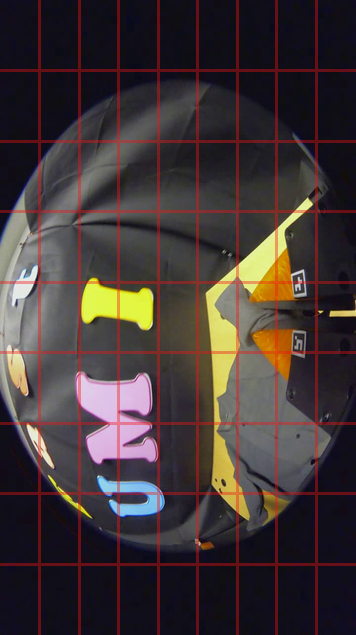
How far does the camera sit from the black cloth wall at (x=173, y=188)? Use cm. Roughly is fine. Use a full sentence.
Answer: Relative to the camera, the black cloth wall at (x=173, y=188) sits at a depth of 45 centimetres.
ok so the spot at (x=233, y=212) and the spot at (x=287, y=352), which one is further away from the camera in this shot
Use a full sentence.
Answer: Between the spot at (x=233, y=212) and the spot at (x=287, y=352), the object deeper in the scene is the spot at (x=233, y=212).
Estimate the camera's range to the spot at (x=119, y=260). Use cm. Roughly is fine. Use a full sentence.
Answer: The camera is separated from the spot at (x=119, y=260) by 56 centimetres.
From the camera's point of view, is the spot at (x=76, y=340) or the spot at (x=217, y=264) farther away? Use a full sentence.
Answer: Between the spot at (x=217, y=264) and the spot at (x=76, y=340), the more distant from the lens is the spot at (x=217, y=264).
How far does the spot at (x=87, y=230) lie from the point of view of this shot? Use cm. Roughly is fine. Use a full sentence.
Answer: The picture puts the spot at (x=87, y=230) at a depth of 51 centimetres.
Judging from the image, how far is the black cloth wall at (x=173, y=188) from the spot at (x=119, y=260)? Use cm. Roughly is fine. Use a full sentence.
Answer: The direct distance between the black cloth wall at (x=173, y=188) and the spot at (x=119, y=260) works out to 37 centimetres.
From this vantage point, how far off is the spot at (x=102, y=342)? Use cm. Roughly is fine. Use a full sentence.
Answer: The range from the camera to the spot at (x=102, y=342) is 46 centimetres.
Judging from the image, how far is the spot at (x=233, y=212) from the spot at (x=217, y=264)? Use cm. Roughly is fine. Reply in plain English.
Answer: Straight-line distance, the spot at (x=233, y=212) to the spot at (x=217, y=264): 28 centimetres.
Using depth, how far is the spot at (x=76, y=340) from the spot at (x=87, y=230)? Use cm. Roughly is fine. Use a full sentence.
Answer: The actual distance between the spot at (x=76, y=340) and the spot at (x=87, y=230) is close to 48 centimetres.
